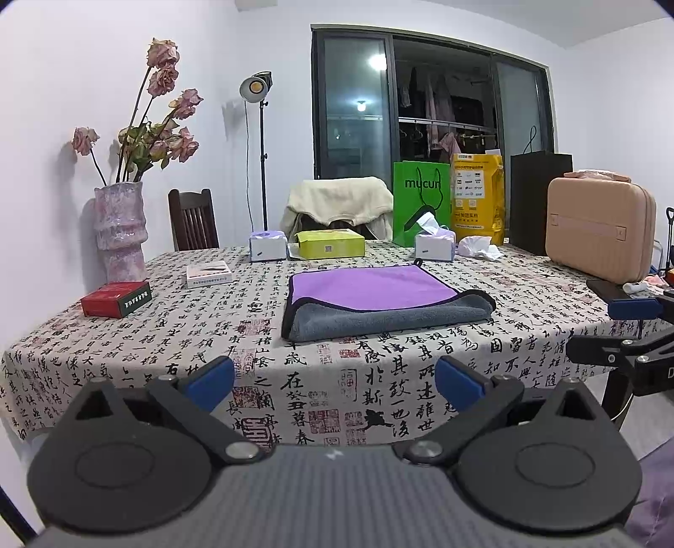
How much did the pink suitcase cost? The photo can't tell me what the suitcase cost.
Tell me if pixel 279,196 is nearer to the camera than 30 in. Reply YES or NO. NO
When you look at this picture and think about how far things are from the camera, which would you say is nearer, the pink case at 598,230 or the calligraphy-print tablecloth at 211,337? calligraphy-print tablecloth
Which is nearer in depth, the towel stand tissue packs at 268,247 or the green bag at 421,202? towel stand tissue packs
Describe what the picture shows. A robot's gripper faces a table holding a folded purple and grey cloth, several boxes, bags, a small suitcase and a vase of flowers, with a window behind.
Work out how far the red box at 116,299 is from the camera's viewpoint. Answer in inches. 16.9
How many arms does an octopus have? An octopus has eight arms.
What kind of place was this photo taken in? An indoor room with white walls
